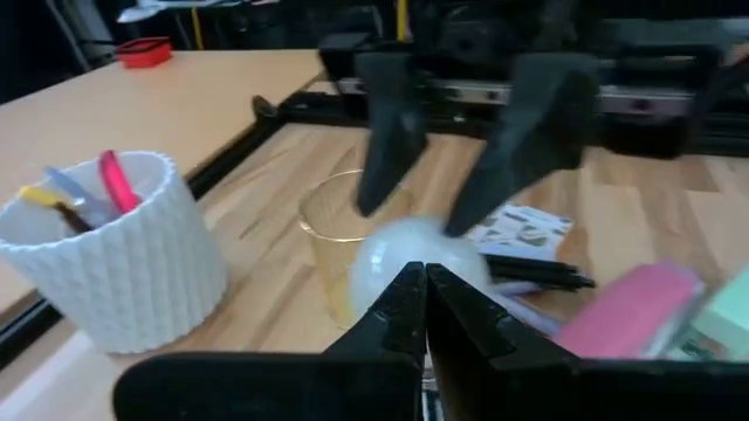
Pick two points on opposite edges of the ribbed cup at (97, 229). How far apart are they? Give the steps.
Actual size ≈ 15.7 cm
Edge pixels: (64, 167), (160, 345)
Size in the image = √((160 - 64)² + (345 - 167)²) = 202 px
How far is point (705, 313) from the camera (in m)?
0.225
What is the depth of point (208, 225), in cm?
42.4
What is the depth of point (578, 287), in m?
0.292
